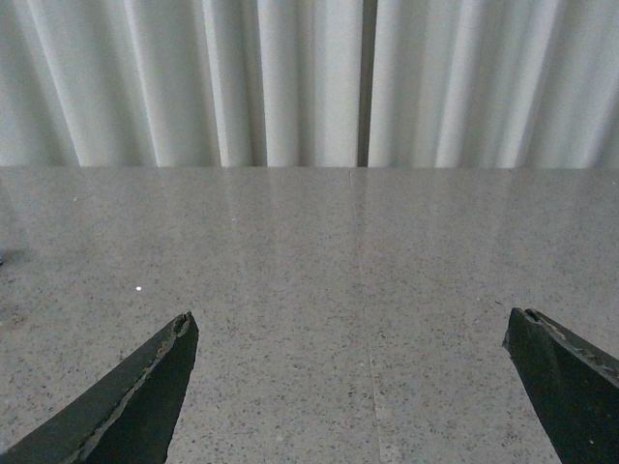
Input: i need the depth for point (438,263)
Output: 0.409 m.
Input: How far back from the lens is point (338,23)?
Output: 0.576 m.
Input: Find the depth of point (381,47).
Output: 0.583 m.
